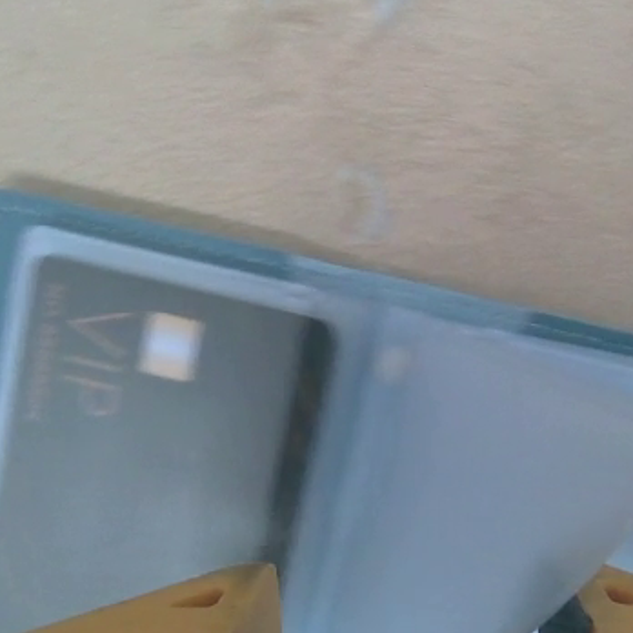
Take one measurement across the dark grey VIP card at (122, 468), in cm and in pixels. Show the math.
Actual size ~ 5.7 cm
Endpoints: (4, 444), (294, 503)
Size in pixels = sqrt((294 - 4)**2 + (503 - 444)**2) = 296 px
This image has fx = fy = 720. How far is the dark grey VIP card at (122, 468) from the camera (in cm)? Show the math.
Depth = focal length * actual size / size in pixels = 720 * 5.7 / 296 = 13.9 cm
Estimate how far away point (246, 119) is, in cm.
12.9
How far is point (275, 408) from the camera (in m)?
0.126
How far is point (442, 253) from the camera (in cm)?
12.9
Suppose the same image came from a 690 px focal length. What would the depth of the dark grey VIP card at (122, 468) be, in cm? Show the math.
Depth = focal length * actual size / size in pixels = 690 * 5.7 / 296 = 13.3 cm
